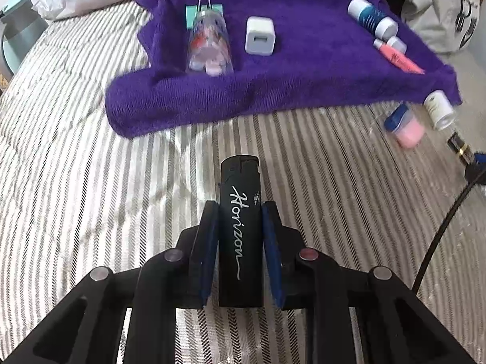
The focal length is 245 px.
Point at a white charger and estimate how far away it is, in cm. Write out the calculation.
Position in the image: (260, 36)
Edges: (245, 35), (276, 37)
Span in pixels = sqrt((276 - 245)^2 + (37 - 35)^2) = 31 px
Real span: about 2.8 cm
Distance from the camera = focal length * real span / span in pixels = 245 * 2.8 / 31 = 22.1 cm
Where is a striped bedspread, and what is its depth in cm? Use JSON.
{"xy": [63, 188], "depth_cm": 14.3}
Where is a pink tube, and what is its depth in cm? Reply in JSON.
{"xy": [400, 59], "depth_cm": 23.8}
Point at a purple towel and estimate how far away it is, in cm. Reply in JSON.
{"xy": [283, 76], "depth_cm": 16.6}
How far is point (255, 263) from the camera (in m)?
0.10
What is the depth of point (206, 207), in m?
0.11
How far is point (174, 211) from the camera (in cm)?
14.3
